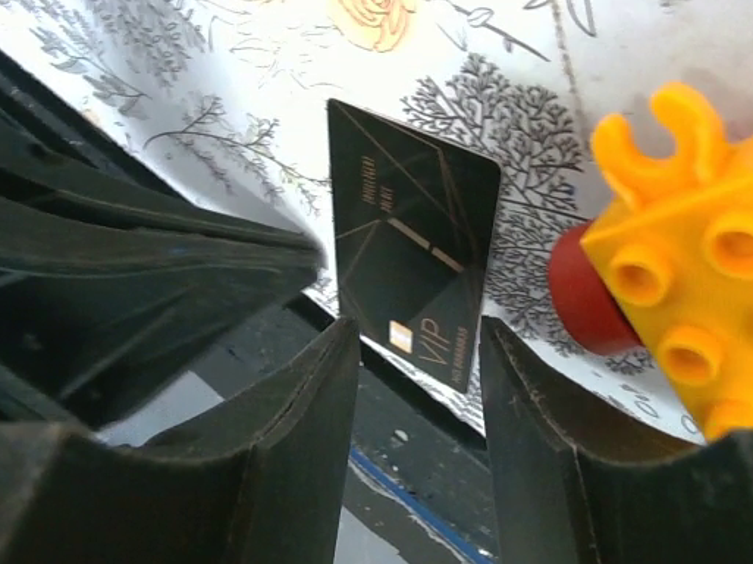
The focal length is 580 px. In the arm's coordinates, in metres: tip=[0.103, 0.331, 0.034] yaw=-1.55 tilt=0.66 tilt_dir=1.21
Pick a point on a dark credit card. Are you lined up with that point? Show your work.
Dark credit card: pixel (414, 197)
Going straight down, the gripper lands at: (458, 292)
Offset right in the image: about -0.014 m
Offset up in the image: about 0.026 m
Image right, in the arm's axes = (cos(yaw), sin(yaw)) = (cos(-1.55), sin(-1.55)) = (0.021, -1.000)
Image up, in the arm's axes = (-sin(yaw), cos(yaw)) = (1.000, 0.021)
Move = offset right * image right + offset up * image up = -0.014 * (0.021, -1.000) + 0.026 * (1.000, 0.021) = (0.026, 0.015) m
Target = tip + move = (0.103, 0.331) + (0.026, 0.015) = (0.129, 0.346) m
Length of the move = sqrt(0.026^2 + 0.015^2) = 0.030 m
Lined up (within 0.02 m)? 0.030 >= 0.02, so no
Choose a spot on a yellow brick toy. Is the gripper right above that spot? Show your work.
Yellow brick toy: pixel (714, 250)
Going straight down, the gripper lands at: (458, 292)
Offset right in the image: about 0.060 m
Offset up in the image: about 0.058 m
Image right, in the arm's axes = (cos(yaw), sin(yaw)) = (cos(-1.55), sin(-1.55)) = (0.021, -1.000)
Image up, in the arm's axes = (-sin(yaw), cos(yaw)) = (1.000, 0.021)
Move = offset right * image right + offset up * image up = 0.060 * (0.021, -1.000) + 0.058 * (1.000, 0.021) = (0.059, -0.059) m
Target = tip + move = (0.103, 0.331) + (0.059, -0.059) = (0.162, 0.272) m
Length of the move = sqrt(0.059^2 + (-0.059)^2) = 0.083 m
Lined up (within 0.02 m)? 0.083 >= 0.02, so no
